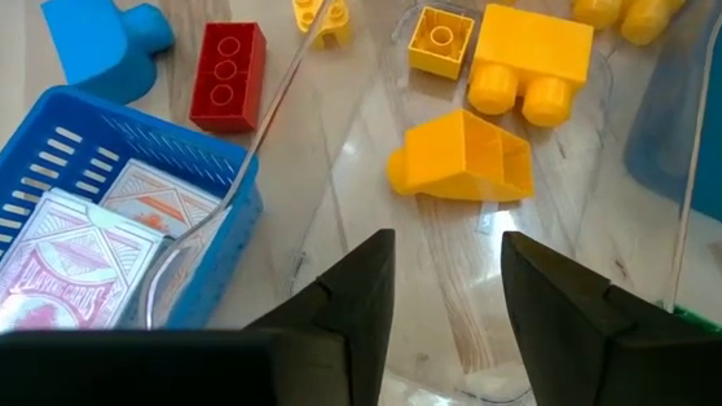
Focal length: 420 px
What advance is still needed to bring the fingertips level with the yellow brick at (437, 48)?
16.4 centimeters
To center the small blue basket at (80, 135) on the gripper's axis, what sideways and vertical motion is required?
left by 18.3 centimeters, up by 0.0 centimeters
Tell me the along-axis distance from the gripper's tips to the small blue basket.
11.5 centimeters
Please check if the fingers are aligned to the yellow brick at (437, 48) within 2 centimeters. True or false?
false
